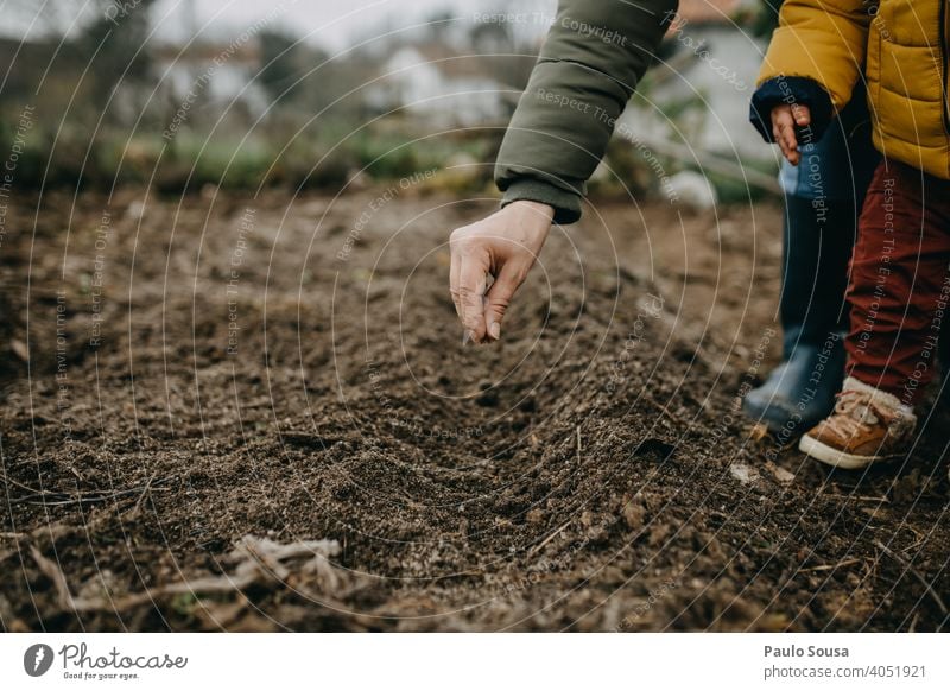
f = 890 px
Would you mind estimating how wide the rubber boot seen at (810,318) is? Report lengths in inches. Return JSON.
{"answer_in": 3.6}

How far does the ribbed cuff seen at (545,197) extend at its longest? Report lengths in inches. Return JSON.
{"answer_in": 3.2}

